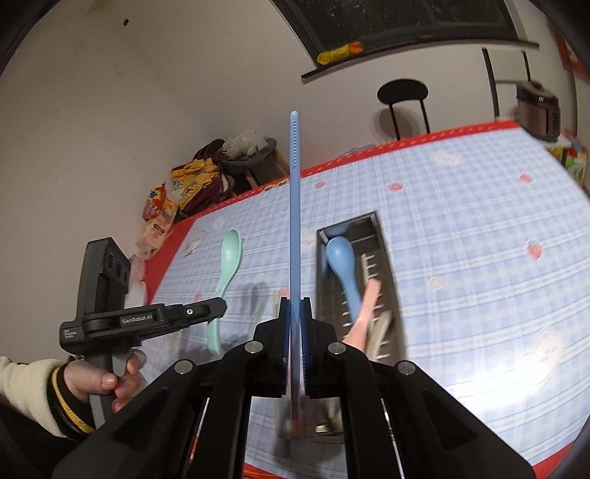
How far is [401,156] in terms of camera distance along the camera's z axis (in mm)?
430

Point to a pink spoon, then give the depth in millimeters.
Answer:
(368, 301), 251 millimeters

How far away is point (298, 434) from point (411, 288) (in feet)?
0.732

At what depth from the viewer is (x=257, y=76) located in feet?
3.195

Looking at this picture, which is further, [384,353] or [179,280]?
[179,280]

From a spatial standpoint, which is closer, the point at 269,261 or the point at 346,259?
the point at 346,259

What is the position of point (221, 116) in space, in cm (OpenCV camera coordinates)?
(-44.3, -79.1, 118.6)

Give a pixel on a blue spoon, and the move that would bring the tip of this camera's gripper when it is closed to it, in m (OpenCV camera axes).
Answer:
(340, 258), offset (0.067, -0.018, 0.191)

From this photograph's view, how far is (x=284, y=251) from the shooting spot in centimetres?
41.9

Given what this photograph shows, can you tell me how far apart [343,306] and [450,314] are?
137mm

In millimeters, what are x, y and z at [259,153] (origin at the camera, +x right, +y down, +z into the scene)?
(-177, -473, 1092)

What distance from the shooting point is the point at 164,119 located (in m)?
1.049

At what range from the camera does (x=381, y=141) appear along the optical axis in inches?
44.69

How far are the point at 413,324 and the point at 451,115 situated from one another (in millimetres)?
1287

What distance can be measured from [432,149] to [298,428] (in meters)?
0.547

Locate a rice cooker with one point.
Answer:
(538, 110)

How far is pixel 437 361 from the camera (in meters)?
0.178

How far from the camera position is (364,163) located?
1.563 ft

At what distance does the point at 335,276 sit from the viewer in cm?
31.7

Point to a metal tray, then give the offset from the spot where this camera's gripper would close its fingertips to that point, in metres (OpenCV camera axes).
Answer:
[363, 231], offset (0.104, -0.057, 0.202)

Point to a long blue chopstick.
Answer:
(294, 206)

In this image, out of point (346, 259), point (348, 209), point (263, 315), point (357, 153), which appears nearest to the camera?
point (346, 259)

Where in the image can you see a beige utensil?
(381,327)
